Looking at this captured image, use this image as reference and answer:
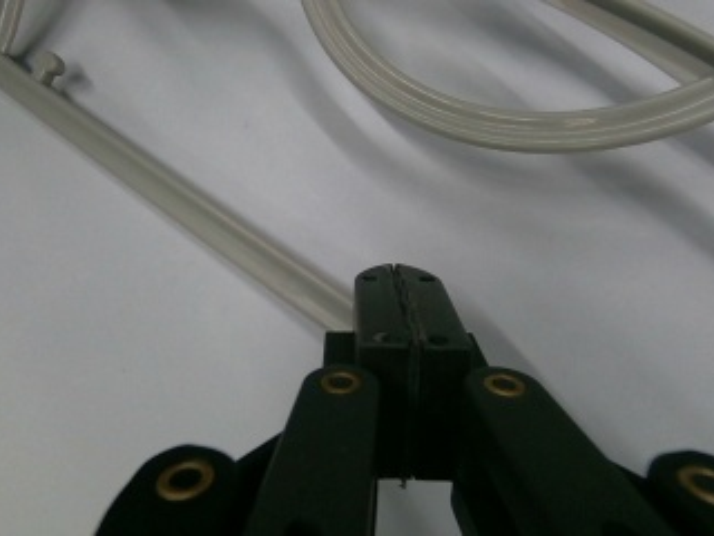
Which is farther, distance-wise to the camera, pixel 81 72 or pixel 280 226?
pixel 81 72

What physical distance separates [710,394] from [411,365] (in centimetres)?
7.9

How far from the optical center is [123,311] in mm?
132

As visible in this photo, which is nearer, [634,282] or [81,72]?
[634,282]

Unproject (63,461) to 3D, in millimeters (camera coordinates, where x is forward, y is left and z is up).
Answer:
(120, 75, -49)

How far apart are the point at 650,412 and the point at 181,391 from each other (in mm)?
111

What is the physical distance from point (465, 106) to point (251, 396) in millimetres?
96

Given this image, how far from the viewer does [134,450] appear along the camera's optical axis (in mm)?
119

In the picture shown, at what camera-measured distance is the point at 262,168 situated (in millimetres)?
142

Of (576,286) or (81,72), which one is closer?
(576,286)

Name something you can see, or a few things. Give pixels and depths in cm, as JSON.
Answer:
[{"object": "straight bottom bar", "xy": [163, 190], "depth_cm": 14.4}]

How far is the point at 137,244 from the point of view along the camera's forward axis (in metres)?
0.139

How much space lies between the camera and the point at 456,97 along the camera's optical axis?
0.466 feet

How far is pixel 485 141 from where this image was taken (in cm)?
13.1

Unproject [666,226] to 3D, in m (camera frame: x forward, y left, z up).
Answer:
(0.122, -0.077, 0.010)

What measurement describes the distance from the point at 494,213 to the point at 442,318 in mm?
57

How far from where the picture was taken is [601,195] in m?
0.127

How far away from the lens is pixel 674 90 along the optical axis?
0.126 metres
